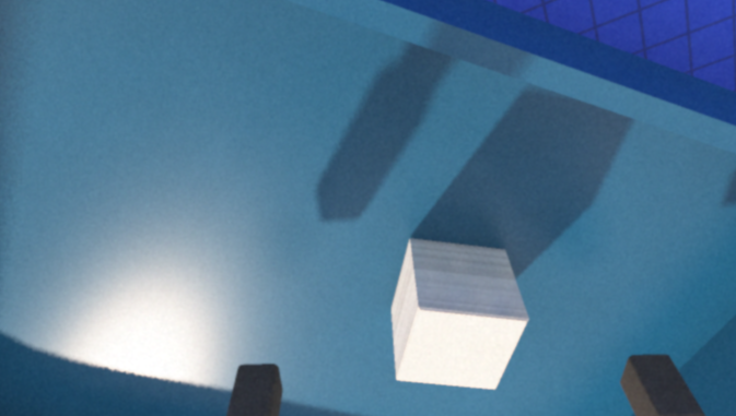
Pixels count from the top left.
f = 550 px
> What's the camera depth reading for the block at pixel (455, 315)?
11.7cm
> Would point (145, 327) be more than 10cm from the camera in this shot?
Yes
> The tray at pixel (285, 204) to the block at pixel (455, 315), how far?
4.6cm
> depth of the tray at pixel (285, 204)
12.9cm
> I'm checking: point (388, 116) further than 16cm from the camera?
No
